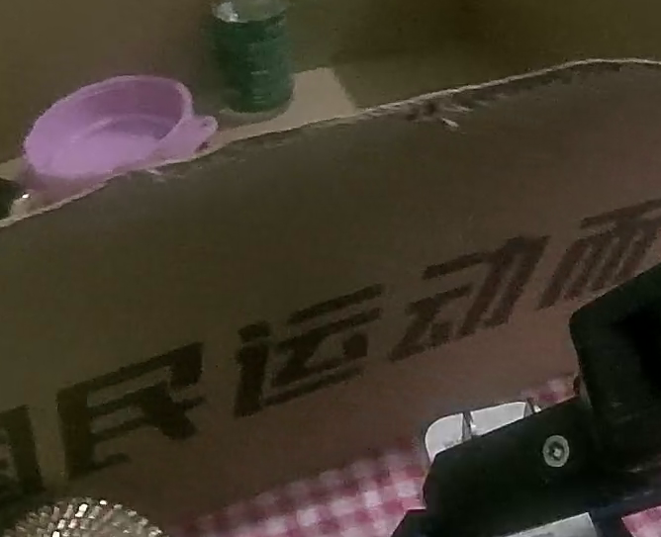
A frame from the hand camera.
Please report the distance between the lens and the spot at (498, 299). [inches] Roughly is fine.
Approximately 7 inches.
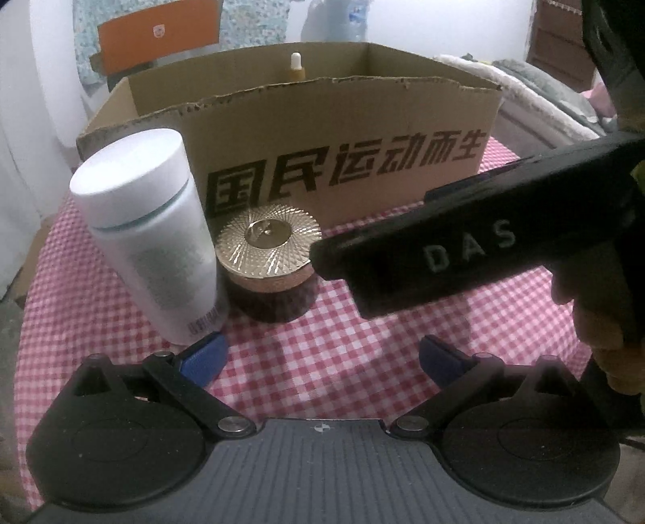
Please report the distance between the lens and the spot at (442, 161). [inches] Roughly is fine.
Approximately 9 inches.
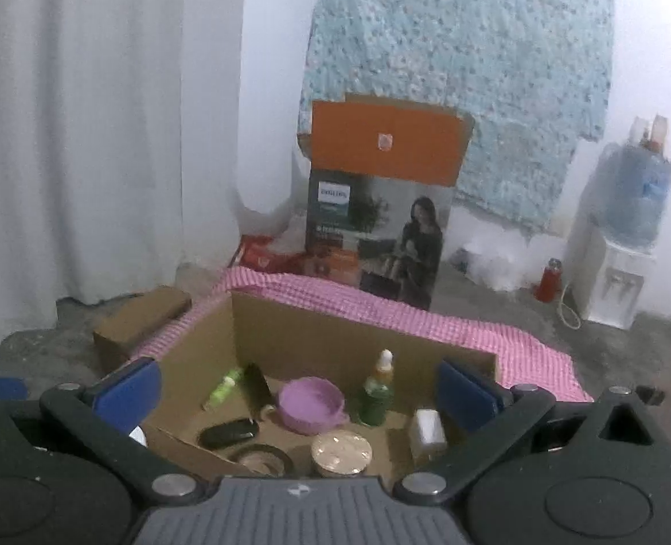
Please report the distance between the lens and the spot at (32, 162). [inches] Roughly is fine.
Approximately 38 inches.
